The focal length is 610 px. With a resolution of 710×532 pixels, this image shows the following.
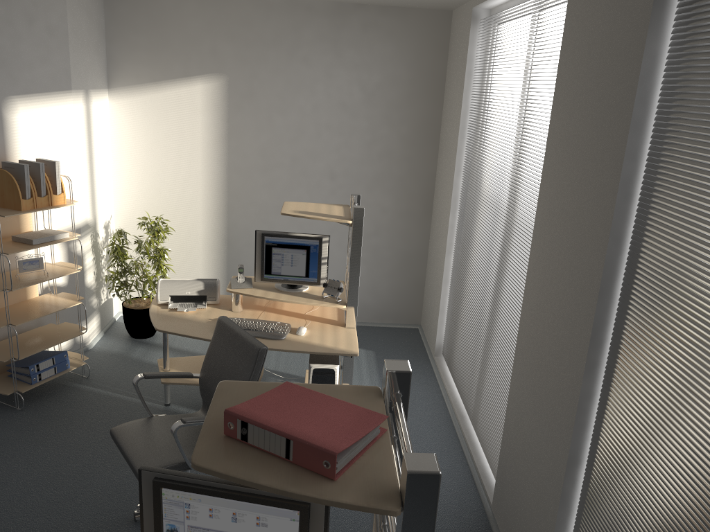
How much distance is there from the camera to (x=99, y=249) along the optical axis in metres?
5.43

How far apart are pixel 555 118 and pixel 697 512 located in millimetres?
1761

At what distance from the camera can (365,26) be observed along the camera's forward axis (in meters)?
5.39

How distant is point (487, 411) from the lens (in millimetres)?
3944

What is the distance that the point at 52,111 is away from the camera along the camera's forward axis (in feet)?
14.9

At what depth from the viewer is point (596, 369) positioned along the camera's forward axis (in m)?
2.42

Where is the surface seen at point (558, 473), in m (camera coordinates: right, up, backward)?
(0.87, -0.88, -2.62)

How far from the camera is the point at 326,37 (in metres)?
5.40

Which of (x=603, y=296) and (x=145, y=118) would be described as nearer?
(x=603, y=296)

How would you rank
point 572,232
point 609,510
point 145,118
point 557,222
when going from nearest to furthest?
point 609,510, point 572,232, point 557,222, point 145,118

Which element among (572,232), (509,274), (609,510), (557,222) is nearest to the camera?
(609,510)

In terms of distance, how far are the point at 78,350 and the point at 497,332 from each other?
11.5 feet

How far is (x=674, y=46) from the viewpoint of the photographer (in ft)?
6.66

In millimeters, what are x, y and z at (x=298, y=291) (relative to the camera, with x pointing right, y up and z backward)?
(-398, -183, -4330)

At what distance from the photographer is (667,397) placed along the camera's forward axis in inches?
77.1

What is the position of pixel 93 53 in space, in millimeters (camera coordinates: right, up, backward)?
(-2158, 1752, -5069)

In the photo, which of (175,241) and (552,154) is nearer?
(552,154)

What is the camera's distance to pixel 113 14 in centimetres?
527

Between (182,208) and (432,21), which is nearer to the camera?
(432,21)

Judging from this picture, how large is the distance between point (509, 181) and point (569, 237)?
3.97 feet

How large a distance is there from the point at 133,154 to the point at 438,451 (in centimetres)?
375

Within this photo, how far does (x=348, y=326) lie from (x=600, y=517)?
214cm

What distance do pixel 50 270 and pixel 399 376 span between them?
3620mm
